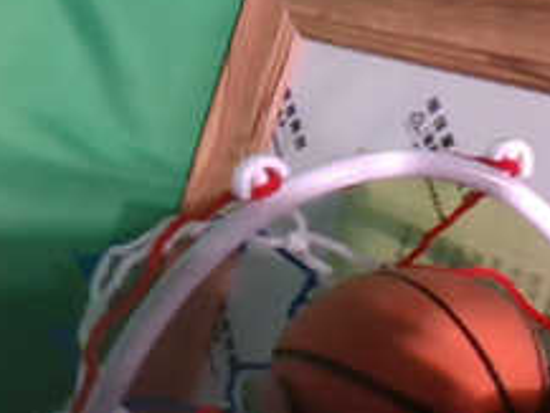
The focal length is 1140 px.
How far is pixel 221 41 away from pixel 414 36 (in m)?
0.092

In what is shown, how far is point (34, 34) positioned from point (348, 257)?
140 mm

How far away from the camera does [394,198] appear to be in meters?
0.376

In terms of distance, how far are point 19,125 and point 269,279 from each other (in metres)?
0.108

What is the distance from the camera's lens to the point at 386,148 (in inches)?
15.00

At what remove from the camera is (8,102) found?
0.412 metres

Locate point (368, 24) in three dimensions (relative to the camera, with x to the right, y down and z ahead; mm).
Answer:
(32, -62, 388)

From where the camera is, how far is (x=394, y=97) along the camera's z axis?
381 millimetres

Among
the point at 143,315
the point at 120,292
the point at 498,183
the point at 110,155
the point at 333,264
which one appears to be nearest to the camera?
the point at 143,315

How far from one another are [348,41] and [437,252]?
0.284ft

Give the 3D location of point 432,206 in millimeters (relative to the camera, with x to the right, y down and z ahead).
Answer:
(49, 0, 362)

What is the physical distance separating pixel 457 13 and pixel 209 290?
14.2 centimetres

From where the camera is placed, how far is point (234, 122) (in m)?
0.430

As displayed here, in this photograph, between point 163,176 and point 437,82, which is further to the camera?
point 163,176

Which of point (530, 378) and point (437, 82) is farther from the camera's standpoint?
point (437, 82)

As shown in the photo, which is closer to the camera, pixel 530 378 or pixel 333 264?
pixel 530 378

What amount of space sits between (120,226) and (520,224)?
0.549 feet

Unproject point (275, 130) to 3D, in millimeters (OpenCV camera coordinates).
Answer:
(0, -28, 423)

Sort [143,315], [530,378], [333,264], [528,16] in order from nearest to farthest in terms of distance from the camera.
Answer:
1. [530,378]
2. [143,315]
3. [528,16]
4. [333,264]

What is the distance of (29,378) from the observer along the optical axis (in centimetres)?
43.5

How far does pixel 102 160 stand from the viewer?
428 millimetres

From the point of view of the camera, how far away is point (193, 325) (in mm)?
433

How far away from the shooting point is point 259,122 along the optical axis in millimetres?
423
